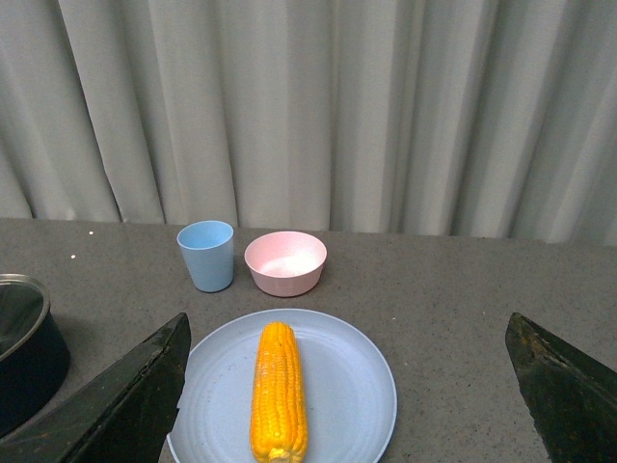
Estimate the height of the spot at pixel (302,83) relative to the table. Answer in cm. 25.9 cm.
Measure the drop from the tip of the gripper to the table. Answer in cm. 28.2 cm.
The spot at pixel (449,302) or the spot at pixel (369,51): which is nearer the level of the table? The spot at pixel (449,302).
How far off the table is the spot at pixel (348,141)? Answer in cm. 16.2 cm.
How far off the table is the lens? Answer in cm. 35.2 cm.
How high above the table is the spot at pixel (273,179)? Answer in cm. 10.0 cm.
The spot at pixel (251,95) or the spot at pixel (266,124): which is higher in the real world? The spot at pixel (251,95).
